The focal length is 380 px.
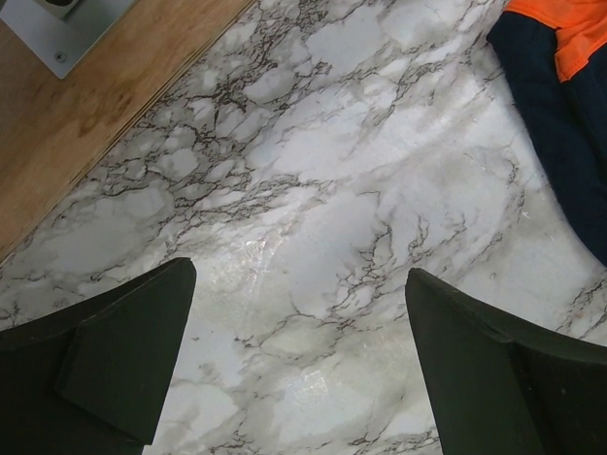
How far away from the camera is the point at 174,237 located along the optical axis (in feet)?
0.994

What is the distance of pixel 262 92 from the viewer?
0.971 feet

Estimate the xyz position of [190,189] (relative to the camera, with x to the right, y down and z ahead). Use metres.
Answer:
(-0.089, -0.030, 0.302)

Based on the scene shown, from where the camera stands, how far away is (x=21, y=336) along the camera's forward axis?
78mm

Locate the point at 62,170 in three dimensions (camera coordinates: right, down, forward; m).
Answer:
(-0.190, -0.045, 0.299)

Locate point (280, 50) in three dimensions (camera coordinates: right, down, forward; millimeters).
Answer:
(-18, -137, 295)

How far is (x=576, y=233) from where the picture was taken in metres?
0.274

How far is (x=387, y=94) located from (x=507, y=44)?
8.7 centimetres

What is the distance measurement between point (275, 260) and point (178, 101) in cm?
14.8

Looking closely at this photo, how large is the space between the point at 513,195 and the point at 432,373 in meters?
0.213

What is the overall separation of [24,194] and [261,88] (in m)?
0.207

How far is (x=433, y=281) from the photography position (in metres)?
0.118

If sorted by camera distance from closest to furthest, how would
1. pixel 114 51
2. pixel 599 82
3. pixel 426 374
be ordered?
pixel 426 374 → pixel 599 82 → pixel 114 51

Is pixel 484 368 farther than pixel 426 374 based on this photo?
No

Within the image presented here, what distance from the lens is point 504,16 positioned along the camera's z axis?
0.257 meters

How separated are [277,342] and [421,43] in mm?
254

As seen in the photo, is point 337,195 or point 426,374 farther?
point 337,195

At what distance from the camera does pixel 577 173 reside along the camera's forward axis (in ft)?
0.875

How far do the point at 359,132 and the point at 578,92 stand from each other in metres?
0.148

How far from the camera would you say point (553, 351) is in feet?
0.216

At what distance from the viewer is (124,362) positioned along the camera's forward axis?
99mm

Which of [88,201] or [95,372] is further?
[88,201]

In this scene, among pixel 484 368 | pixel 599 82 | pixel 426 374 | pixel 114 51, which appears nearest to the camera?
pixel 484 368
